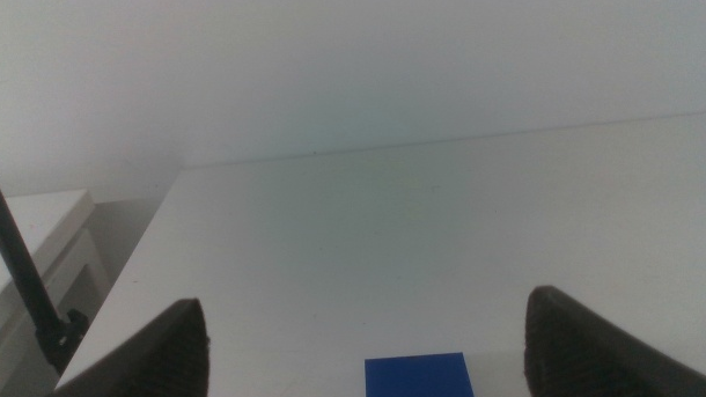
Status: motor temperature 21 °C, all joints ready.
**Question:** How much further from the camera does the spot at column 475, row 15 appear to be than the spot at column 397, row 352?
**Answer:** 20.6 cm.

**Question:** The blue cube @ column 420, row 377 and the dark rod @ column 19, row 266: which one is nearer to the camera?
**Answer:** The blue cube.

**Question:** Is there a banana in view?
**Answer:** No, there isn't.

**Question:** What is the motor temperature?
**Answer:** 21 °C

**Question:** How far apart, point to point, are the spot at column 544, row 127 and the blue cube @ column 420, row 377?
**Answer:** 43.9 cm.

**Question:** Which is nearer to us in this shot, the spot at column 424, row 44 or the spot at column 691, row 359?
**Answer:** The spot at column 691, row 359.

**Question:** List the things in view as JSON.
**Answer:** ["blue square object", "white table", "white wall", "dark rod", "white furniture", "two dark gripper fingers"]

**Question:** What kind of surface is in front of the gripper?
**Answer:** A plain white tabletop

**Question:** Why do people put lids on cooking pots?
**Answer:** A lid keeps heat and steam in, so food cooks faster.

